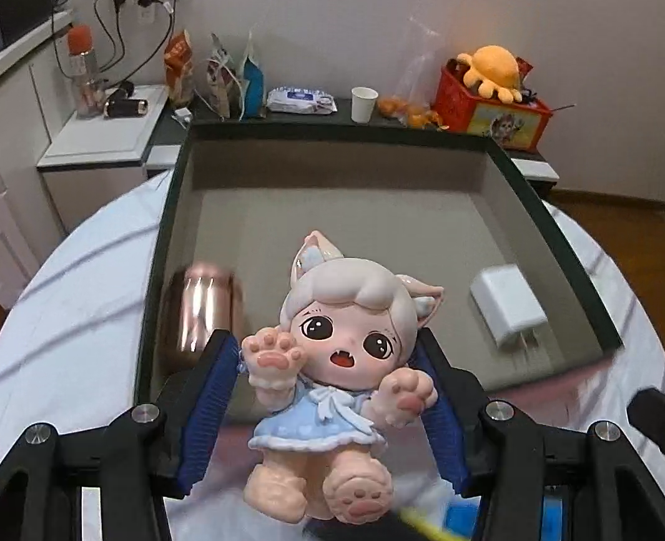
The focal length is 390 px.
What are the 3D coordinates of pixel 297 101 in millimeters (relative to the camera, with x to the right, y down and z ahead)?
(-97, -475, 1009)

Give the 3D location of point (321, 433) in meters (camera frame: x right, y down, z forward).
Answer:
(-0.003, 0.046, 0.102)

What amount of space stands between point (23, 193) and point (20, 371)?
29.46 inches

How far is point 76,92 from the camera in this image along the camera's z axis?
794mm

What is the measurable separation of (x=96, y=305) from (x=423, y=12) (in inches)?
44.34

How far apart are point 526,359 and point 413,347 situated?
182mm

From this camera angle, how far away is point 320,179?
1.095 feet

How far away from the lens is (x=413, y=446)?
0.674 feet

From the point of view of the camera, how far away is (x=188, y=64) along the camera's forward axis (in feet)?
2.946

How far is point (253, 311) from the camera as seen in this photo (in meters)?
0.246

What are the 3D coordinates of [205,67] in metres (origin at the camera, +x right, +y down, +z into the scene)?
(-0.372, -0.589, 0.968)

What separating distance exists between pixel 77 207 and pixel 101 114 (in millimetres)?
267

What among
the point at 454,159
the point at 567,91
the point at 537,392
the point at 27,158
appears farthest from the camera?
the point at 567,91

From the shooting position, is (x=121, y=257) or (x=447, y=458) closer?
(x=447, y=458)

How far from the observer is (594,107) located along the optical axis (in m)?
1.230

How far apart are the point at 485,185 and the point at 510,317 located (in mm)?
162

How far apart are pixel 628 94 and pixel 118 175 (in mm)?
1940

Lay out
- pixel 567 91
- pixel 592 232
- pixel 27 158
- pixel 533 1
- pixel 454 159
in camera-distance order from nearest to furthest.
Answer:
pixel 454 159
pixel 27 158
pixel 533 1
pixel 567 91
pixel 592 232

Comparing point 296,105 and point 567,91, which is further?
point 567,91

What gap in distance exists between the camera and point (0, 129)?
21.34 inches

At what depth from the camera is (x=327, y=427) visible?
0.103 metres

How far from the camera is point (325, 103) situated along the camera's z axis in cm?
103.0
